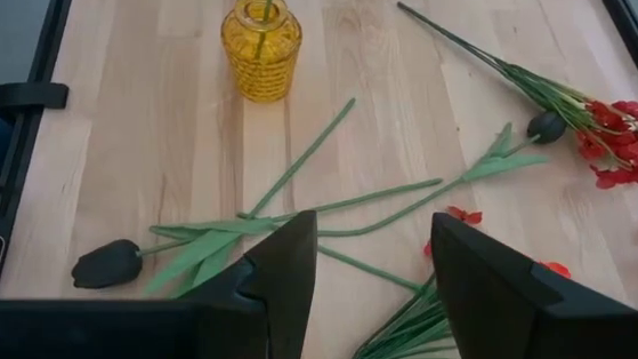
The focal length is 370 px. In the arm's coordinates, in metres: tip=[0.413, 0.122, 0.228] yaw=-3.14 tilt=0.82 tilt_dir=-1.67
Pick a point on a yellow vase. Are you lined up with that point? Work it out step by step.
Yellow vase: at (263, 42)
Spot straight below the gripper: (326, 302)
Offset right in the picture ≈ -0.066 m
Offset up in the picture ≈ 0.199 m
Picture right, in the arm's axes = (cos(yaw), sin(yaw)) = (cos(-3.14), sin(-3.14)) = (-1.000, -0.002)
Picture up, in the arm's axes = (-sin(yaw), cos(yaw)) = (0.002, -1.000)
Move = offset right * picture right + offset up * picture up = -0.066 * (-1.000, -0.002) + 0.199 * (0.002, -1.000) = (0.066, -0.199) m
Goal = tip + move = (0.413, 0.122) + (0.066, -0.199) = (0.479, -0.077) m
Length of the move = sqrt(0.066^2 + (-0.199)^2) = 0.210 m
Lined up (within 0.02 m)? 0.210 >= 0.02, so no
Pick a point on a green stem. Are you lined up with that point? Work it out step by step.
Green stem: at (325, 250)
Spot straight below the gripper: (326, 302)
Offset right in the picture ≈ -0.002 m
Offset up in the picture ≈ 0.043 m
Picture right, in the arm's axes = (cos(yaw), sin(yaw)) = (cos(-3.14), sin(-3.14)) = (-1.000, -0.002)
Picture up, in the arm's axes = (-sin(yaw), cos(yaw)) = (0.002, -1.000)
Move = offset right * picture right + offset up * picture up = -0.002 * (-1.000, -0.002) + 0.043 * (0.002, -1.000) = (0.002, -0.043) m
Goal = tip + move = (0.413, 0.122) + (0.002, -0.043) = (0.415, 0.079) m
Length of the move = sqrt(0.002^2 + (-0.043)^2) = 0.043 m
Lined up (within 0.02 m)? 0.043 >= 0.02, so no
